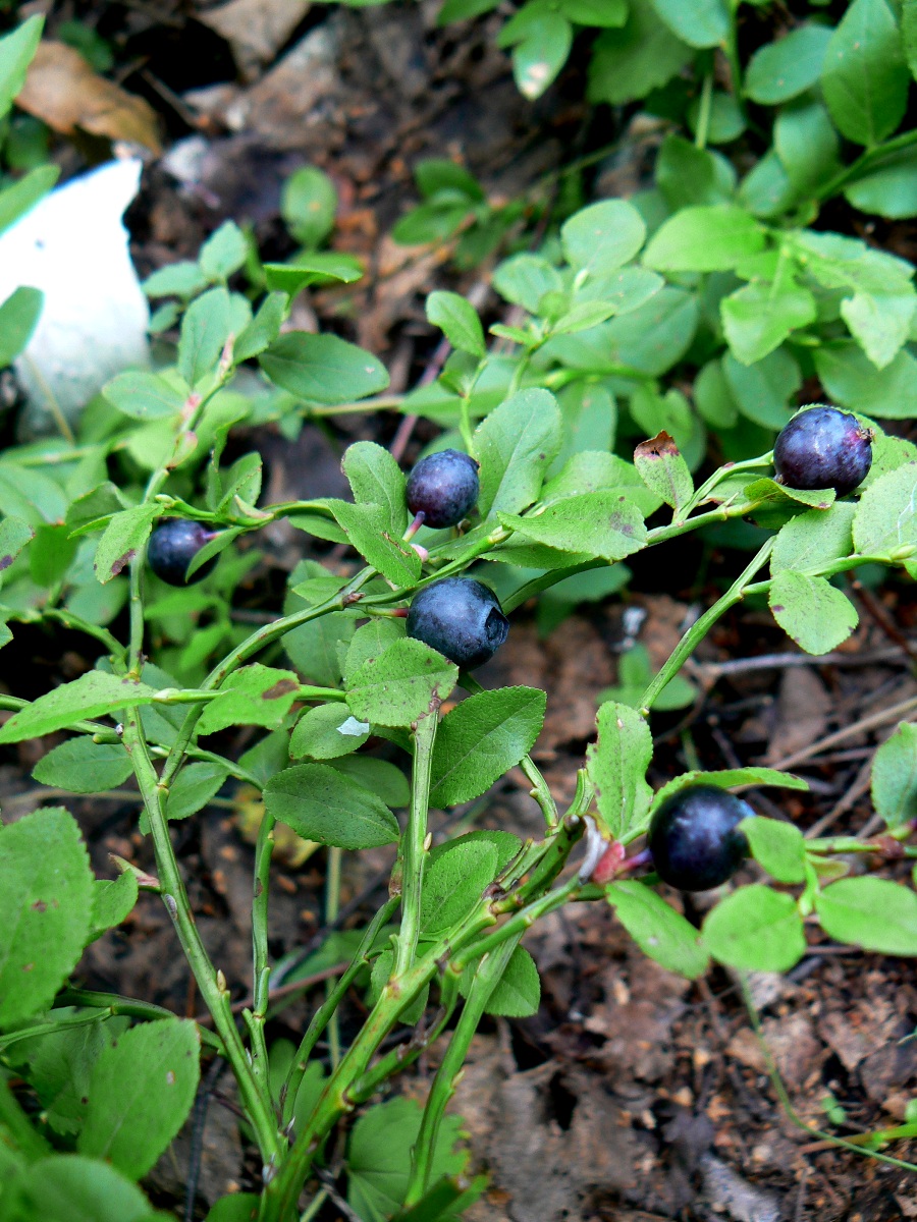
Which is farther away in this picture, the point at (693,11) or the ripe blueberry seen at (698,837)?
point at (693,11)

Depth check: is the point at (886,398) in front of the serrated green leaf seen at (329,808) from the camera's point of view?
no

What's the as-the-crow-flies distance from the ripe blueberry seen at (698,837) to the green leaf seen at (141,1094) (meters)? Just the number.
0.042

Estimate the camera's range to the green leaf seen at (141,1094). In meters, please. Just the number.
0.082

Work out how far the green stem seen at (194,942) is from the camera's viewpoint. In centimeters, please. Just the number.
9.4

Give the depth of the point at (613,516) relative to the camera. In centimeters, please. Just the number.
9.4

